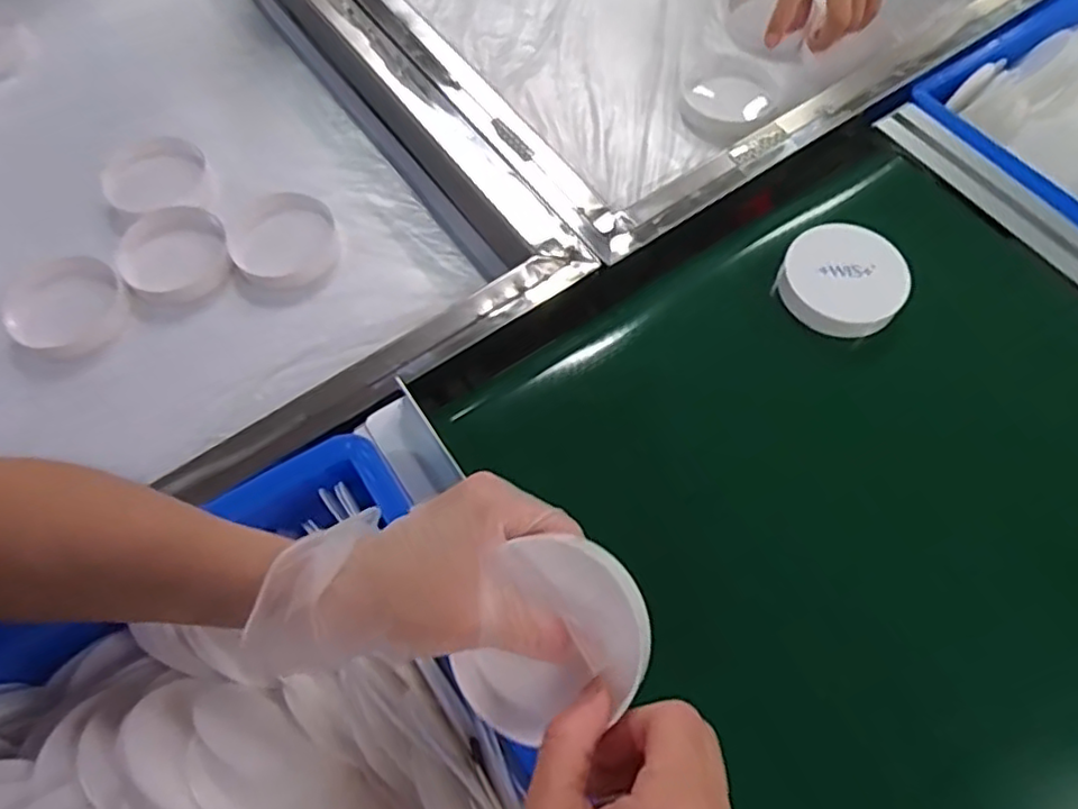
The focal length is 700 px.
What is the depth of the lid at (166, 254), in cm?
50.7
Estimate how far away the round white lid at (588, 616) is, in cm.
26.2
